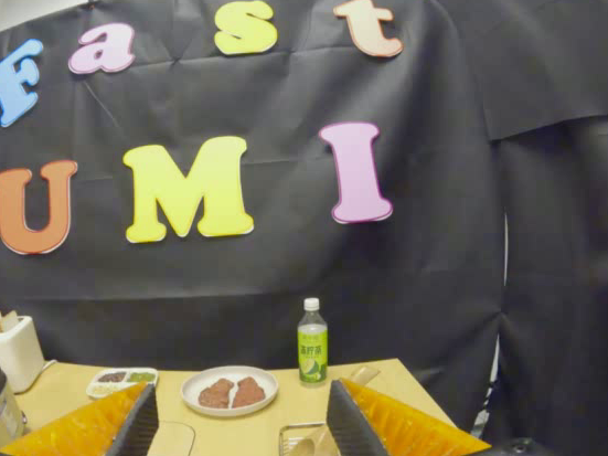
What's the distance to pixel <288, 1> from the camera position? 94.7 centimeters
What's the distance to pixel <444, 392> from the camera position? 95.7 centimeters
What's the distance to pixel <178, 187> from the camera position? 90.1 centimeters
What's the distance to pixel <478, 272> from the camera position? 94.4 centimeters
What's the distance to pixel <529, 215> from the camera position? 83.0 centimeters
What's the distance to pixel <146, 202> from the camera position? 88.5 centimeters
